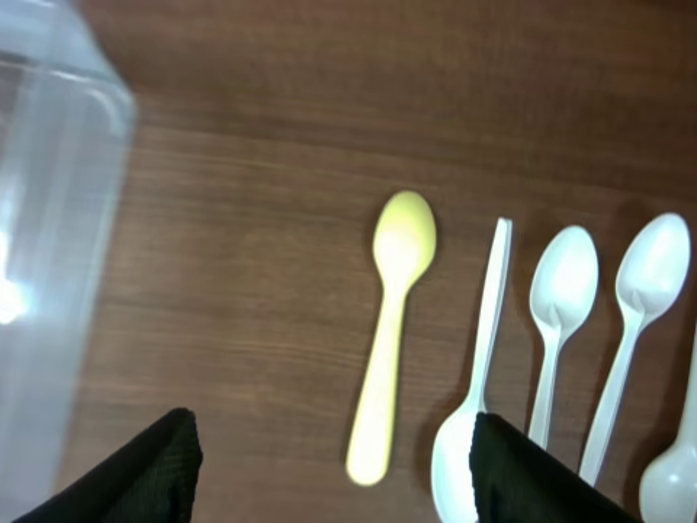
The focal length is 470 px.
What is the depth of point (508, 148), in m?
0.276
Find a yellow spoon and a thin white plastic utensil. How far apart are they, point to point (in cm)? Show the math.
Yellow spoon: pixel (404, 234), depth ≈ 25.6 cm
Thin white plastic utensil: pixel (655, 260), depth ≈ 26.1 cm
Gap across the image ≈ 14.2 cm
Depth gap = 26.1 − 25.6 = 0.5 cm
Total distance = √(gap across the image² + depth gap²) = √(14.2² + 0.5²) = 14.2 cm
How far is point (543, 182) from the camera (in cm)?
27.5
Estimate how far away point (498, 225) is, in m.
0.271
